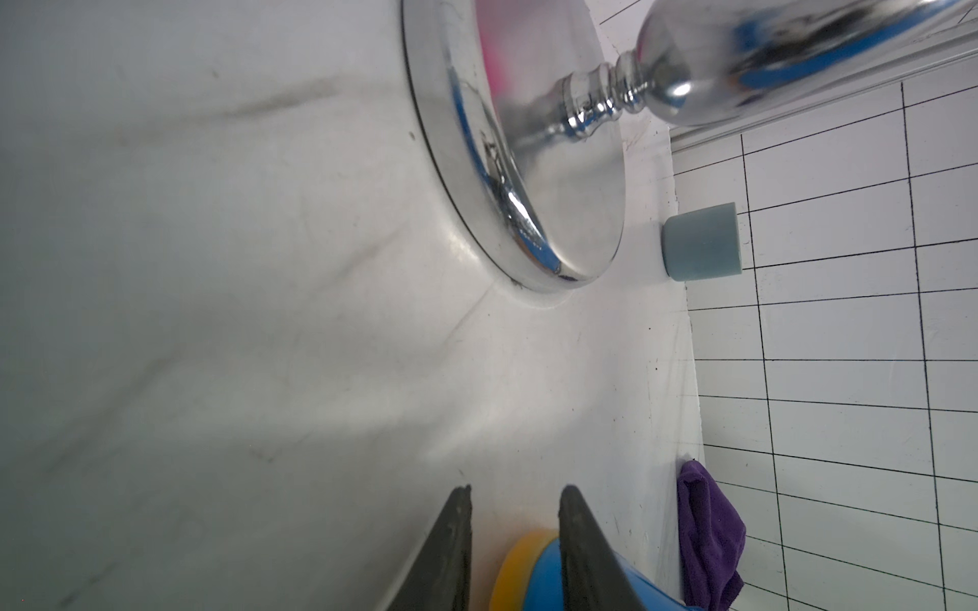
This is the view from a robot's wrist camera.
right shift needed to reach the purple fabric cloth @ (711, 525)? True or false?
True.

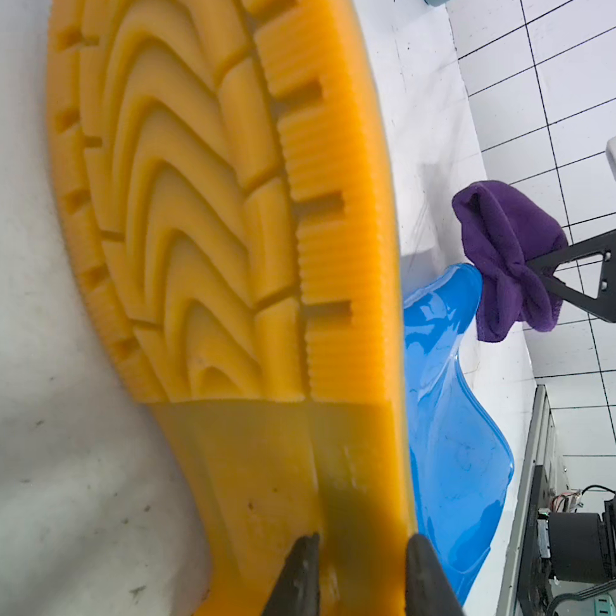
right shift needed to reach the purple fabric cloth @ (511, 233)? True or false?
True.

